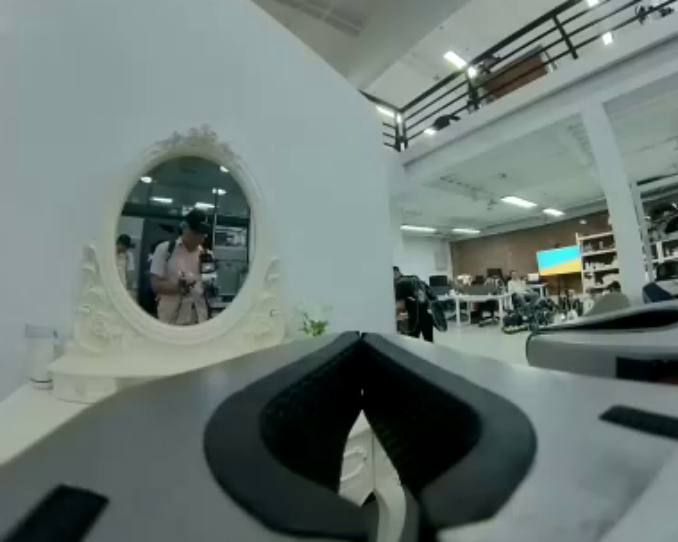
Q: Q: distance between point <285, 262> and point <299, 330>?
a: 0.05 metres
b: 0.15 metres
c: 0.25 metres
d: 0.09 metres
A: c
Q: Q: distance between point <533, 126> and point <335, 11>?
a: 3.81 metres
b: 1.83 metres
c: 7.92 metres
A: a
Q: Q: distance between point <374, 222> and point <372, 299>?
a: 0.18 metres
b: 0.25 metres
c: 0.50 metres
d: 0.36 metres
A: d
